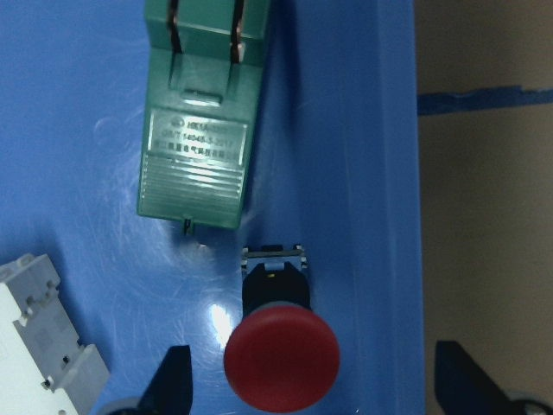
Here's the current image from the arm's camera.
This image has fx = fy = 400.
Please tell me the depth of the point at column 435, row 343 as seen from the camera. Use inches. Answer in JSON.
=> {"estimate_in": 8.7}
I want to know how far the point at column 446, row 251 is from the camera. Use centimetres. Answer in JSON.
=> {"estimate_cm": 20.9}
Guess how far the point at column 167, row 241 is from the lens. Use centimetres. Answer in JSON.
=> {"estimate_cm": 19.7}
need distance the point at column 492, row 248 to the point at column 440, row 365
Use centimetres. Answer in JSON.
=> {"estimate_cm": 9.5}
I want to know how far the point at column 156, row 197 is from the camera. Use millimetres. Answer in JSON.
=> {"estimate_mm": 163}
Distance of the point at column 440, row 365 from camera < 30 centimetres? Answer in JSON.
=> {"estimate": true}
